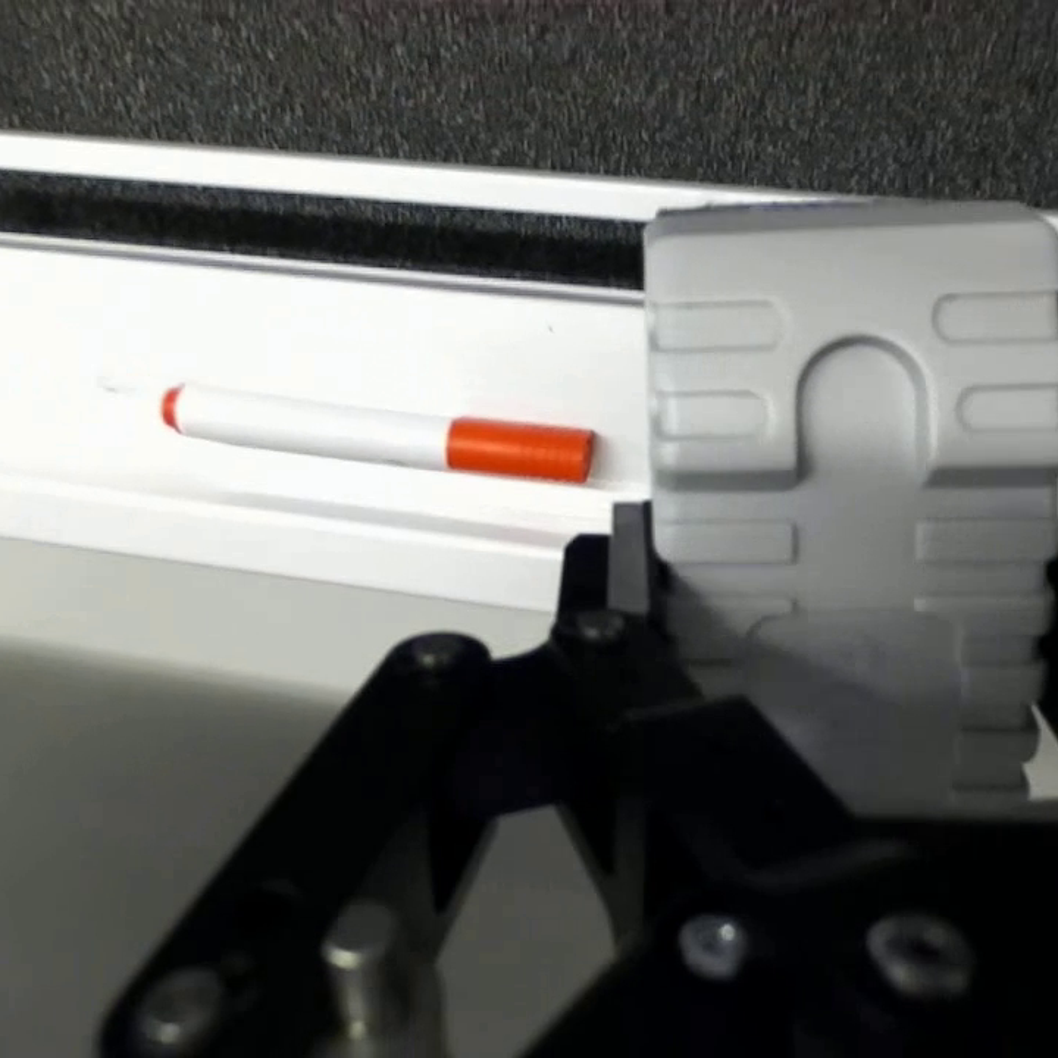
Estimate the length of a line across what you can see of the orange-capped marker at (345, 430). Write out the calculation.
Actual span ≈ 13.7 cm
Endpoints: (161, 410), (592, 458)
Span in the image = √((592 − 161)² + (458 − 410)²) = 434 px
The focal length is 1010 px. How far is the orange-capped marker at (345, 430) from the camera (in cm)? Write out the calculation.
Depth = focal length × actual span / span in the image = 1010 × 13.7 / 434 = 31.9 cm
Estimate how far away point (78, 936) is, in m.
0.528
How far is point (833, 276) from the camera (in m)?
0.144
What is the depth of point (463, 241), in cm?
97.6
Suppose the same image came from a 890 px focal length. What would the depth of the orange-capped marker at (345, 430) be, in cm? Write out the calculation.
Depth = focal length × actual span / span in the image = 890 × 13.7 / 434 = 28.1 cm
